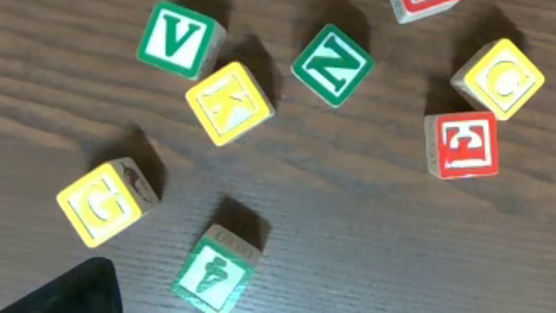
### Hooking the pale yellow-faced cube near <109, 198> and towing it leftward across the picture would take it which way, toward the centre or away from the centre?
away from the centre

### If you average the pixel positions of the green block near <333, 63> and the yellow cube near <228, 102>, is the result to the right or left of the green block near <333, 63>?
left

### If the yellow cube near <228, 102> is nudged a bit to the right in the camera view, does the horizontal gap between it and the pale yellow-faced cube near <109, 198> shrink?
no

